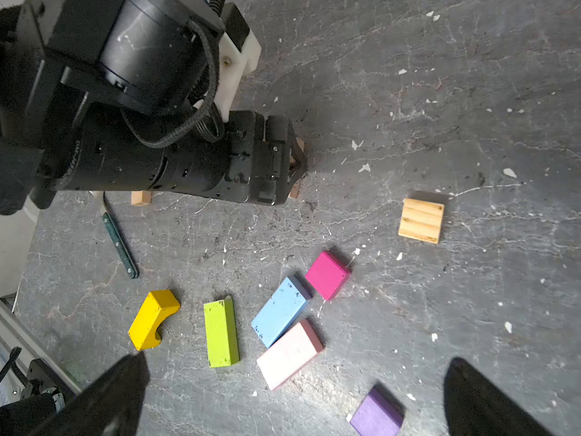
> In a NumPy image array indexed as img[row, col] with row 0 at the top, is the row index of the pink block located at column 296, row 349 smaller than that of the small tan cube located at column 423, row 214?
[A] yes [B] no
[B] no
> Someone faces the lens and wants the small tan cube located at column 423, row 214. Starting from the pink block located at column 296, row 349, which way should they reach, their right or left?
[A] left [B] right
[A] left
> In a left-right flipped copy of this picture, which side would the small tan cube located at column 423, row 214 be on relative to the pink block located at column 296, row 349, left or right?
[A] left [B] right
[A] left
> Suppose a hand presses on the camera-view right side of the purple block located at column 378, row 419 and shoves it sideways; will the purple block located at column 378, row 419 go away from the gripper or toward the gripper?
[A] toward the gripper [B] away from the gripper
[A] toward the gripper
